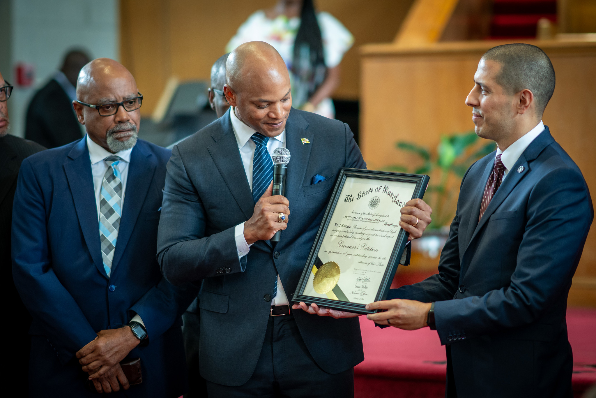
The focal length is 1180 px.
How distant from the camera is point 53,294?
399 centimetres

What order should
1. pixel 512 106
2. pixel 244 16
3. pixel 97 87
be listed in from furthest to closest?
pixel 244 16 → pixel 97 87 → pixel 512 106

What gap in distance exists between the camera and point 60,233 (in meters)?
4.12

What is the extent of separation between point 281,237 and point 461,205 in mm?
639

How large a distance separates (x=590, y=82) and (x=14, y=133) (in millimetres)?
9335

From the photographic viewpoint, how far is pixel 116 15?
1708 centimetres

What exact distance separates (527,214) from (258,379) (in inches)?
39.1

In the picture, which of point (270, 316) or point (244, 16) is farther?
point (244, 16)

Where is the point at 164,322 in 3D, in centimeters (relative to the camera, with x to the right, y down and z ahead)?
(-47, 43, 412)

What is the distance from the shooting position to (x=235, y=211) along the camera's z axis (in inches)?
146

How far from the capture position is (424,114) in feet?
28.0

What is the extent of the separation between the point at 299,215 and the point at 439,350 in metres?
2.61

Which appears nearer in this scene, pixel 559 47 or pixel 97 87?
pixel 97 87

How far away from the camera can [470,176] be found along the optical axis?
3982 mm

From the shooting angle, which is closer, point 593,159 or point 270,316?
point 270,316

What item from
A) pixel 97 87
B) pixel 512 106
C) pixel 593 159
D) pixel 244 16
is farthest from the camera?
pixel 244 16

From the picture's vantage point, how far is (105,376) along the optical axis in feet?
13.2

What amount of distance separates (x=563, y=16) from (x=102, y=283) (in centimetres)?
785

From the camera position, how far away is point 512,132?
11.6ft

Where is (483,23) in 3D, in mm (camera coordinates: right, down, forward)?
(2004, -1895, 12734)

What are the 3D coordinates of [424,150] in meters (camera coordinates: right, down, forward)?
(0.91, -0.35, 8.43)

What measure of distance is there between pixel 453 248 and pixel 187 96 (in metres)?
10.6

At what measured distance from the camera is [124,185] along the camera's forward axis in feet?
14.1
